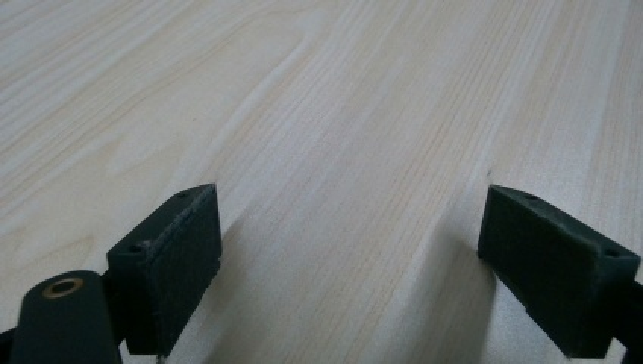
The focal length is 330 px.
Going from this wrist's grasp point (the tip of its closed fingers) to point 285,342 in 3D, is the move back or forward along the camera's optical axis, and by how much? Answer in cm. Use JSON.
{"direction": "back", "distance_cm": 2.4}

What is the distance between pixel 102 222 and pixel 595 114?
0.18m

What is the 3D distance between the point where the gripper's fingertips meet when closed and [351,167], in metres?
0.01

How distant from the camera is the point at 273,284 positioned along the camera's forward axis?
0.10m

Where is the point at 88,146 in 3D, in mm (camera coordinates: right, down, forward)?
(-85, -13, 120)

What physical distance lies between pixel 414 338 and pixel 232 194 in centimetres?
7.1

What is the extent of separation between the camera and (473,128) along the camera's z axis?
12.5 cm

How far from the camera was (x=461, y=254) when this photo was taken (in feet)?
0.33

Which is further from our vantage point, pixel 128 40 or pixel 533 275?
pixel 128 40

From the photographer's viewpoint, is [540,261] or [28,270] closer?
[540,261]

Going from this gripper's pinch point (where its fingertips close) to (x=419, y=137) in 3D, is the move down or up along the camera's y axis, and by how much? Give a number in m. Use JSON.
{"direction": "up", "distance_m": 0.024}

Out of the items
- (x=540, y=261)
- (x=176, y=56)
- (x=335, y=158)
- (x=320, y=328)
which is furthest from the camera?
(x=176, y=56)

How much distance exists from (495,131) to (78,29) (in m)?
0.19

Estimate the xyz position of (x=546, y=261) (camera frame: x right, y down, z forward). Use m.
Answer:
(0.048, 0.017, 0.070)

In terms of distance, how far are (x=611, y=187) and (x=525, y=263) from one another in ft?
0.22

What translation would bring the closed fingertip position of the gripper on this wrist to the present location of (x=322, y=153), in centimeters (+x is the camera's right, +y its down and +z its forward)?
(-0.9, -1.8, 0.5)

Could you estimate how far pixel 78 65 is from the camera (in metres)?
0.14

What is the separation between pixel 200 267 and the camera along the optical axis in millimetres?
76

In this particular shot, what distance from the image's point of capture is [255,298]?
0.10 m

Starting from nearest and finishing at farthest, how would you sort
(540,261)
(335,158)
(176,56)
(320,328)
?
(540,261)
(320,328)
(335,158)
(176,56)

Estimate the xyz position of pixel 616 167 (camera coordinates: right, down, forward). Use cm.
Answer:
(10.5, -0.5, 11.7)

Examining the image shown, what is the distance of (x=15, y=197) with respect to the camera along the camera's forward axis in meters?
0.11

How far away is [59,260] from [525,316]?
13.9 cm

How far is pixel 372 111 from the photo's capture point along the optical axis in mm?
128

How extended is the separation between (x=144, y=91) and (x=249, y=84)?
1.65 inches

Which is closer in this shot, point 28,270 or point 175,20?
point 28,270

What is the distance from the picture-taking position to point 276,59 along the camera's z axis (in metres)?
0.14
